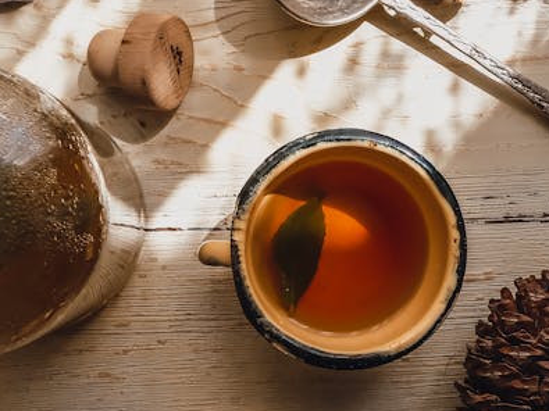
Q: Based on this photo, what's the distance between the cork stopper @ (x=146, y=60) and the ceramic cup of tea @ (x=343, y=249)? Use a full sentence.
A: A straight line from the cork stopper @ (x=146, y=60) to the ceramic cup of tea @ (x=343, y=249) would be 0.108 meters long.
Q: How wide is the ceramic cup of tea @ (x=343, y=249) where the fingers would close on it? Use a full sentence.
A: To fit around the ceramic cup of tea @ (x=343, y=249), the fingers should spread 0.093 meters.
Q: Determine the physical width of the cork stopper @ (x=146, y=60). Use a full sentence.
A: Measured across, the cork stopper @ (x=146, y=60) comes to 0.036 meters.
